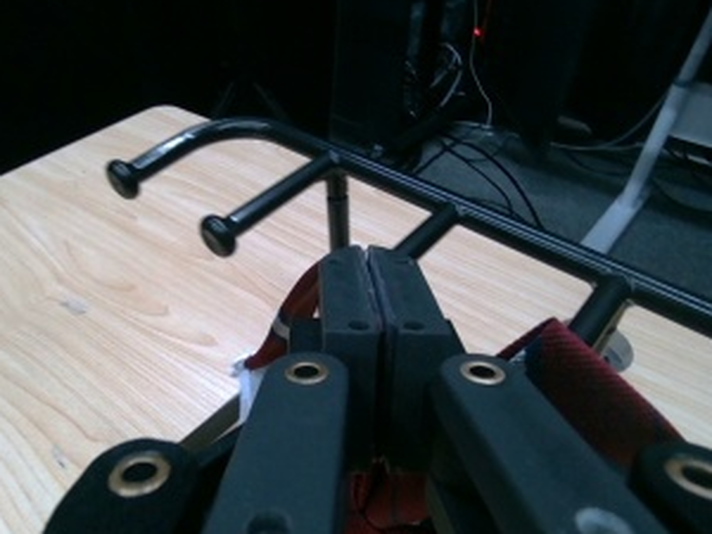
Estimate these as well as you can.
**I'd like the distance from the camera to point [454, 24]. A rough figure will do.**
1.7 m.

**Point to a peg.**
[219, 238]

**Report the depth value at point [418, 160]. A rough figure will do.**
1.8 m.

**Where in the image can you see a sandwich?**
I can't see the sandwich here.

